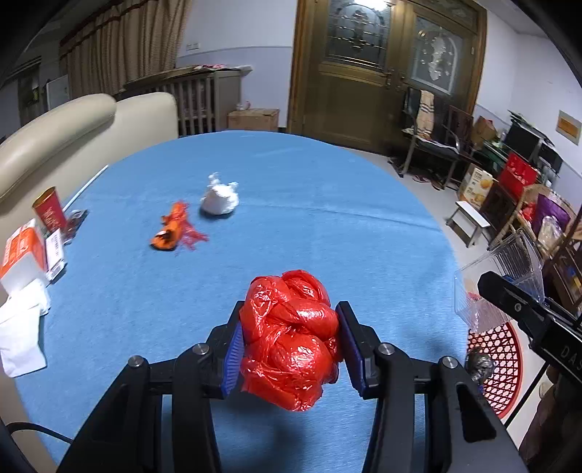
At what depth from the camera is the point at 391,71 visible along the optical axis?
166.2 cm

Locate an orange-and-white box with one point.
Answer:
[20,255]

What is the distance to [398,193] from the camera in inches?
16.44

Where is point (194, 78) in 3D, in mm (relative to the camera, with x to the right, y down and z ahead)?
(-827, -1492, 1386)

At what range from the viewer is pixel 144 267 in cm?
23.6

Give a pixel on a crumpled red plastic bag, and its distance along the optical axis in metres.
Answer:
[291, 338], 0.090 metres

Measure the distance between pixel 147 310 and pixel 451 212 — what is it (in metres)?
2.19

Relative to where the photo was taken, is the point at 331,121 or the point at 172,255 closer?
the point at 172,255

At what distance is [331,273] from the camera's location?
255 millimetres

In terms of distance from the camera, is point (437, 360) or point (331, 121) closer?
point (437, 360)

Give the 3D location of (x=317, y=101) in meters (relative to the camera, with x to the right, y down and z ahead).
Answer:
(0.313, -1.653, 2.095)

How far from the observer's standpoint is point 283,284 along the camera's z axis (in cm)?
11.0

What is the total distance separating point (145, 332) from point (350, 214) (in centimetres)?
32.1

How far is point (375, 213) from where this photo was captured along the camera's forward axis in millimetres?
348

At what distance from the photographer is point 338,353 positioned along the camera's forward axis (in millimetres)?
95

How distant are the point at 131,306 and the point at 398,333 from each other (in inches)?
11.38

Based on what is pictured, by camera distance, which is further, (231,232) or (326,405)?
(231,232)

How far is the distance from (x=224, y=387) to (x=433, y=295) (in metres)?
0.27

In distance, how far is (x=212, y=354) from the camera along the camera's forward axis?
71 mm
